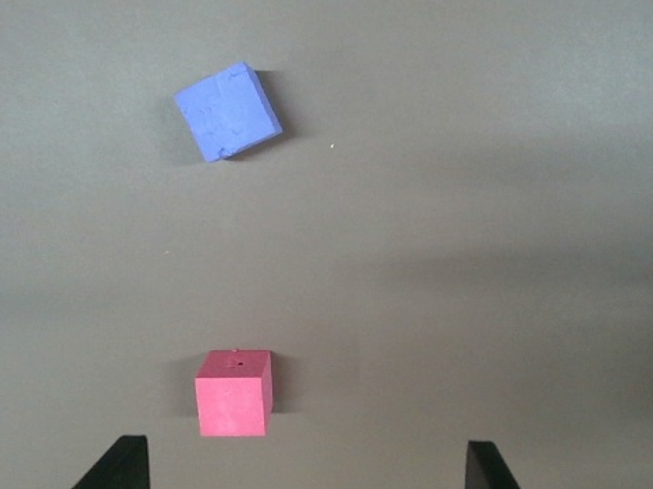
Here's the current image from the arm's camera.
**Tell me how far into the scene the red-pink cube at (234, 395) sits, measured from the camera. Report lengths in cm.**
47.7 cm

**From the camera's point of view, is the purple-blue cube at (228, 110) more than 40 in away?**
no

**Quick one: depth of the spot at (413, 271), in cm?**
51.0 cm

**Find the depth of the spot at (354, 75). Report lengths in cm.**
47.4 cm

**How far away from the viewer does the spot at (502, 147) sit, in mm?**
484 mm

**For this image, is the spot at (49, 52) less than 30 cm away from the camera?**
no

